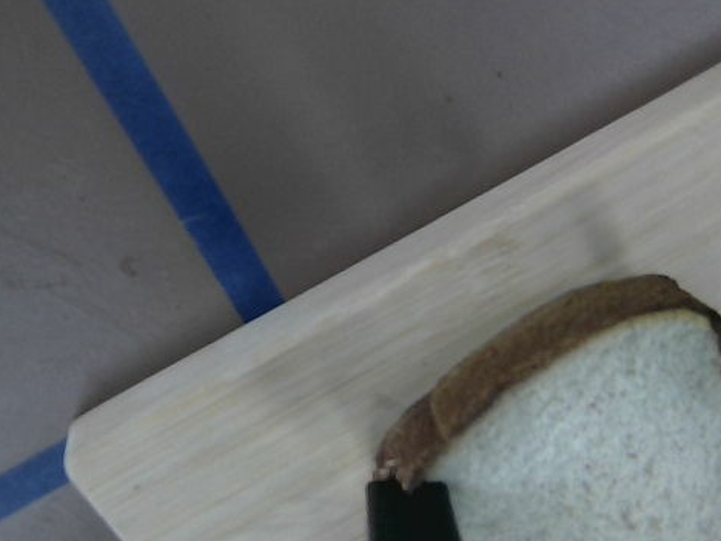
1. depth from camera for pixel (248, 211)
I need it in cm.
Approximately 14.7 centimetres
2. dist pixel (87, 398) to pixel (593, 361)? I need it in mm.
Approximately 107 millimetres
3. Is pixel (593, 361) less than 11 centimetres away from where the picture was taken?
No
